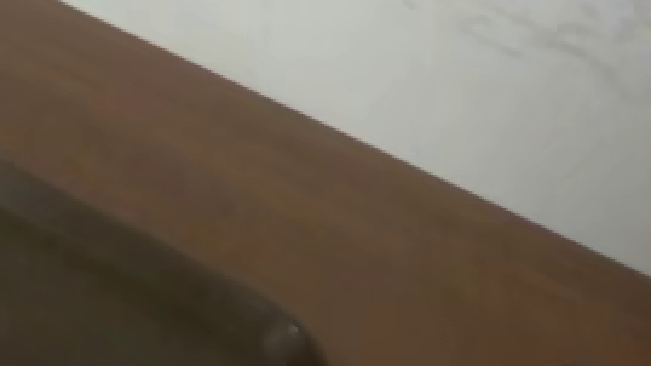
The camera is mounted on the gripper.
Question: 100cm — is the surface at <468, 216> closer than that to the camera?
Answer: Yep

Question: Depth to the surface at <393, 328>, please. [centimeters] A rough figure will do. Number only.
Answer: 45

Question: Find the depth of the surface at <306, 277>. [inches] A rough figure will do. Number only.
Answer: 18

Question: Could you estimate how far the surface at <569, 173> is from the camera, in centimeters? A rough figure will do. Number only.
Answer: 65

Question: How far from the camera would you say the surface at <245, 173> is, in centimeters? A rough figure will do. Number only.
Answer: 52

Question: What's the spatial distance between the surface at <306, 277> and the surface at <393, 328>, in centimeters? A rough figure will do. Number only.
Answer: 5

